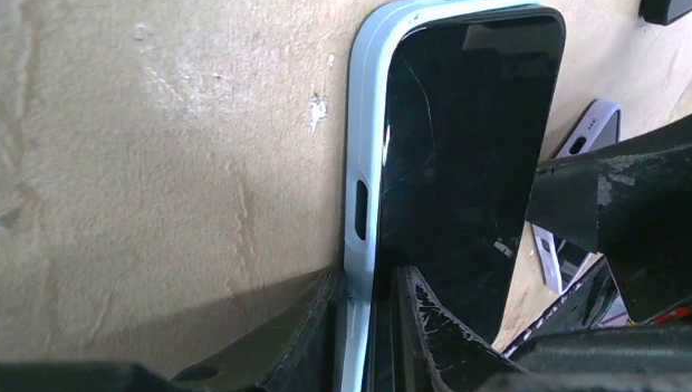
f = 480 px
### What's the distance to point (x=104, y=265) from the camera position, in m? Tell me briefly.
Seen from the camera, point (x=104, y=265) lies at a depth of 0.098m.

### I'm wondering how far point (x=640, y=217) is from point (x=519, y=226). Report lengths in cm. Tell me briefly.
The distance from point (x=519, y=226) to point (x=640, y=217) is 6.5cm.

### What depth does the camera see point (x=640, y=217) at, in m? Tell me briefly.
Along the camera's viewing axis, point (x=640, y=217) is 0.194m out.

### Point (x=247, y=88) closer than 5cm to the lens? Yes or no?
No

